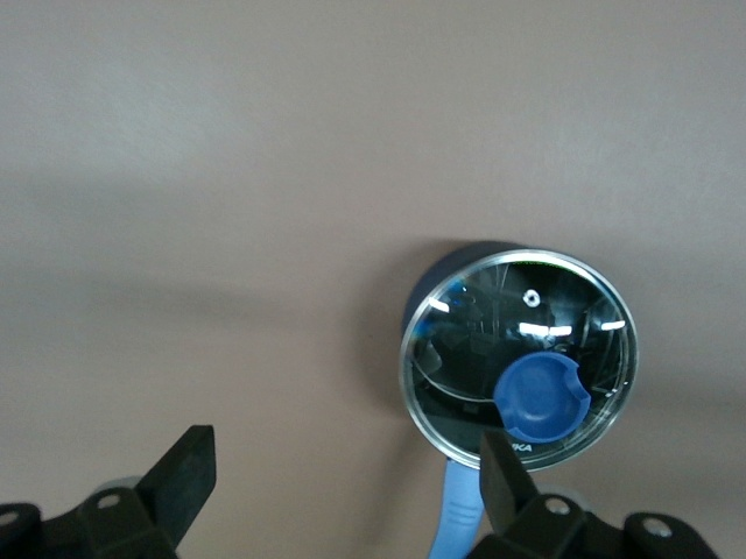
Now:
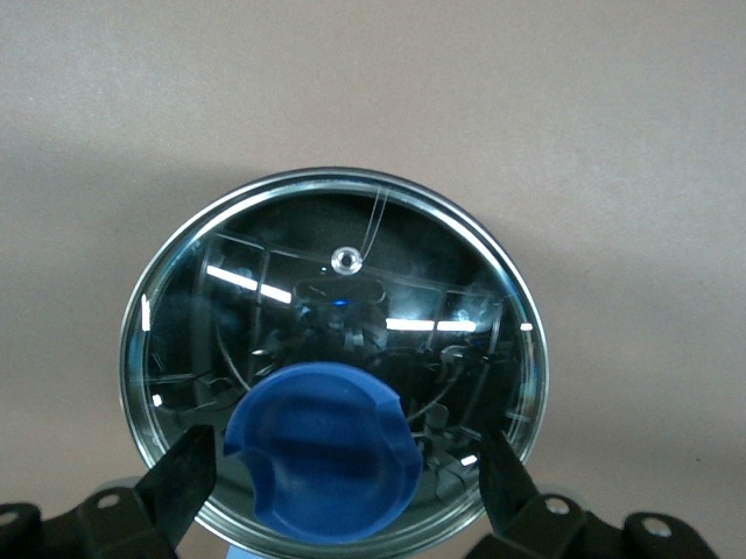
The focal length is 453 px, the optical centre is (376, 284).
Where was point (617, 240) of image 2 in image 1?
[660, 263]
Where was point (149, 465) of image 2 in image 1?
[415, 418]
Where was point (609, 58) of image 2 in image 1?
[648, 153]
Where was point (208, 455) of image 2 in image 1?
on the gripper
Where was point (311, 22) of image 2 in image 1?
[464, 146]
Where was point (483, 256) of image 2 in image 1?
[599, 290]
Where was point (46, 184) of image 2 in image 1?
[298, 256]
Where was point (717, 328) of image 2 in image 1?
[730, 314]
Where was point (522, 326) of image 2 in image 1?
[622, 325]
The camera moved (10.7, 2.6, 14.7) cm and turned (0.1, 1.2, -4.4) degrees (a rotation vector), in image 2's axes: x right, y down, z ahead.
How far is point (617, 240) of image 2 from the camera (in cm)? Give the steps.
In image 1: (660, 263)
Lens distortion: small
Corrected for the turn = (660, 263) rotated by (-0.1, -1.2, 4.4) degrees = (648, 285)
Shift in y = 285 - 240 = 45 px
Pixels from centre = 285 - 284 = 1 px
Depth = (focal length × move down - pixels from centre × move ahead) / shift = (453 × 2.6 - 1 × 14.7) / 45 = (1177.8 - 14.7) / 45 = 1163.1 / 45 = 25.8 cm
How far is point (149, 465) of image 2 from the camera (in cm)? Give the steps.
In image 1: (415, 418)
Lens distortion: small
Corrected for the turn = (415, 418) rotated by (-0.1, -1.2, 4.4) degrees = (395, 421)
Shift in x = 395 - 149 = 246 px
Pixels from centre = 395 - 376 = 19 px
Depth = (focal length × move right - pixels from centre × move ahead) / shift = (453 × 10.7 - 19 × 14.7) / 246 = (4847.1 - 279.3) / 246 = 4567.8 / 246 = 18.6 cm
